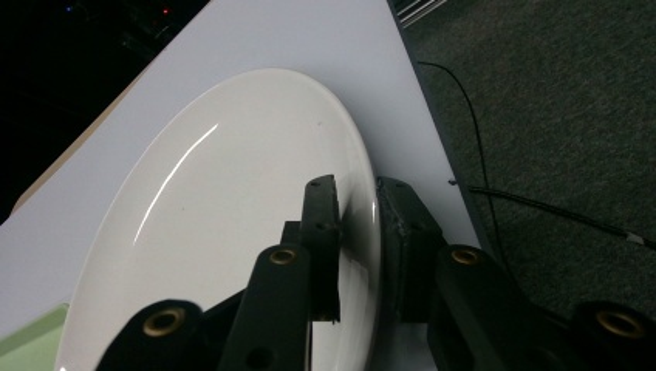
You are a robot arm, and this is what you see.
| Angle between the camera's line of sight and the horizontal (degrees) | 46 |
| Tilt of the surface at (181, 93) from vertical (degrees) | 90 |
